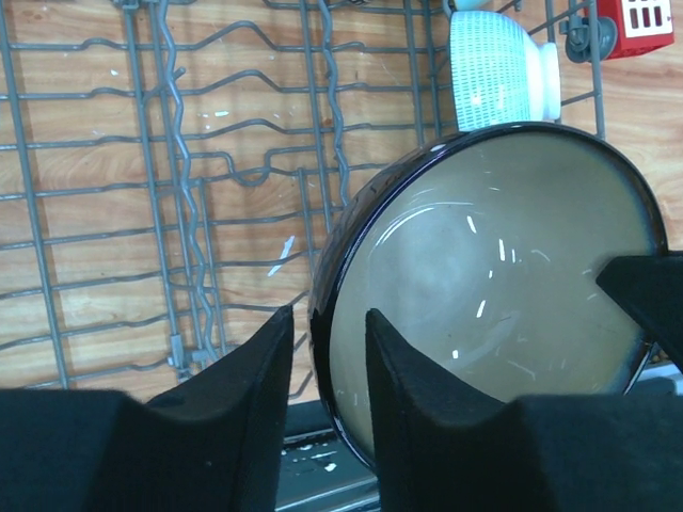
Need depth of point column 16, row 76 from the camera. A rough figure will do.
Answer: Its depth is about 27cm.
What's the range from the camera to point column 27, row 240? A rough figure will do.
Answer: About 28cm from the camera.
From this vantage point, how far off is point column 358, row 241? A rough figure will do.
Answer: Somewhere near 12cm.
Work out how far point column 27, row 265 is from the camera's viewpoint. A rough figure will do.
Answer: 28cm.
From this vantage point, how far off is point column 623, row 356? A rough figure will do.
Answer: It's 17cm away.
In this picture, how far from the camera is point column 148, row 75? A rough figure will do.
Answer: 29cm from the camera.
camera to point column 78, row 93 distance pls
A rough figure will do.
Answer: Somewhere near 28cm.
